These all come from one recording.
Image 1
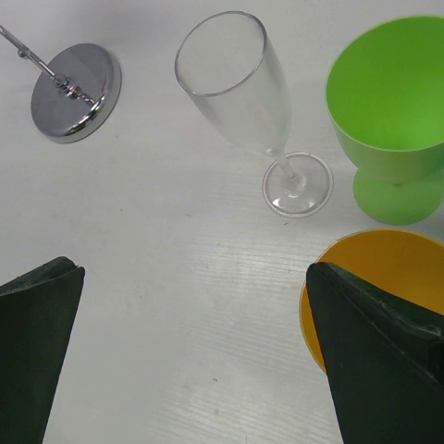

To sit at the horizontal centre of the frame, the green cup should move left.
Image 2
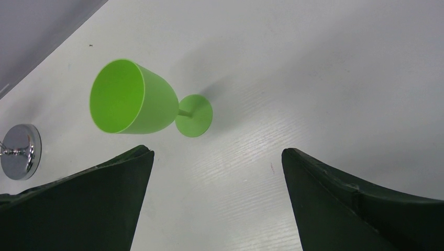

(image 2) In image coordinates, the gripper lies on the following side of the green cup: right.
